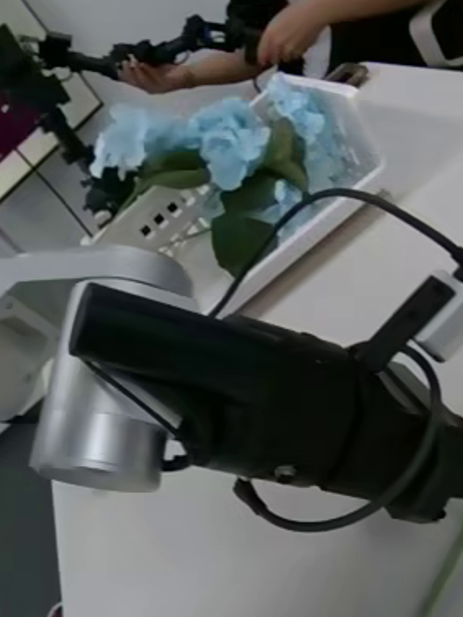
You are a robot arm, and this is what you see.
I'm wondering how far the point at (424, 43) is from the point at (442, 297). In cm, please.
112.9 centimeters
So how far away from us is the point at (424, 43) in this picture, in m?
1.315 meters
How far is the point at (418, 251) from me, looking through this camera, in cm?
64.3 centimeters
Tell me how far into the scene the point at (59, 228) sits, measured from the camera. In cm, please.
251.5 centimeters
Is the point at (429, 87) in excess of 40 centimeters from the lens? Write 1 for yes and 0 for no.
1
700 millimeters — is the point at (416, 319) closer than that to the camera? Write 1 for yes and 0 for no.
1
